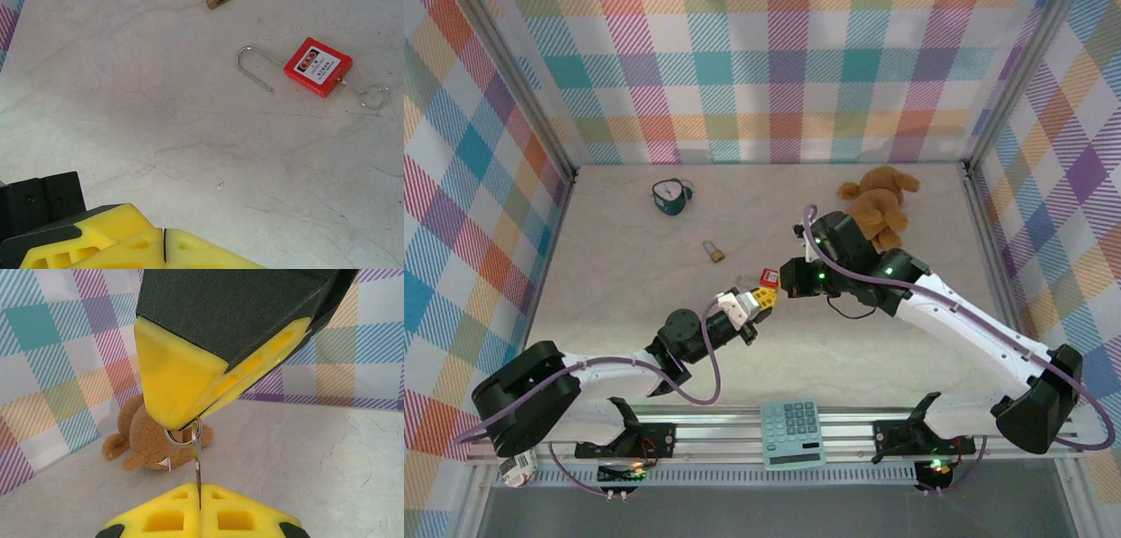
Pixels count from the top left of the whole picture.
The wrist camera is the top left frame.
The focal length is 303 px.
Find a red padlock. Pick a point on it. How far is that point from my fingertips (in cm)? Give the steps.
Where the fingertips would meet: pixel (164, 245), depth ~ 9.3 cm
Red padlock: pixel (317, 67), depth ~ 27.6 cm
Forward = object depth - fingertip depth = 27.6 - 9.3 = 18.3 cm
Right of the fingertips ~ 14.4 cm
Down from the fingertips ~ -9.4 cm
Total distance = sqrt(forward**2 + right**2 + down**2) = sqrt(18.3**2 + 14.4**2 + (-9.4)**2) = 25.1 cm
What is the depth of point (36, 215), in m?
0.164
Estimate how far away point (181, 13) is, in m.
0.392
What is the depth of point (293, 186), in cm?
29.1
